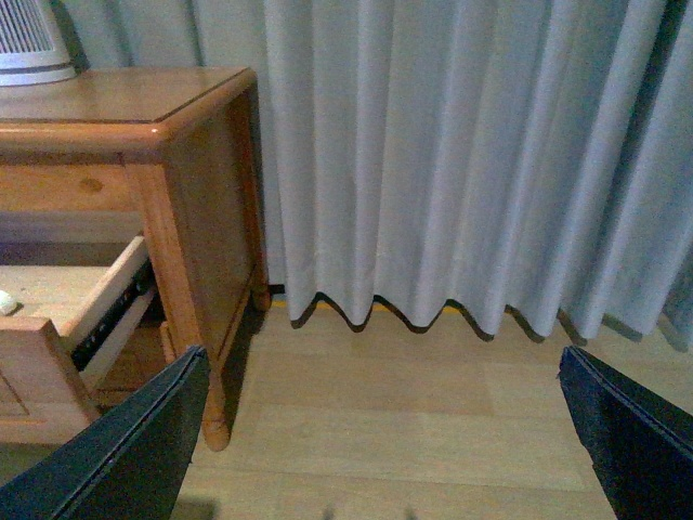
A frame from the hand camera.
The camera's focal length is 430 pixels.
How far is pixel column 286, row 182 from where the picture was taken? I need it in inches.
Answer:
29.8 inches.
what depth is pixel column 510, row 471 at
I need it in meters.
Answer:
The camera is 0.656 meters from pixel column 510, row 471.
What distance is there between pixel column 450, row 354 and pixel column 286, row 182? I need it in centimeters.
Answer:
Around 46.9 centimeters.
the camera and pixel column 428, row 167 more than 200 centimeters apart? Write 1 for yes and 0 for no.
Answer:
0
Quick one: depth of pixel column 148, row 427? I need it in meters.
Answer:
Roughly 0.075 meters from the viewpoint.
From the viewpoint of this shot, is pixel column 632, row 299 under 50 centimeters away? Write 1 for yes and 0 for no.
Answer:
0
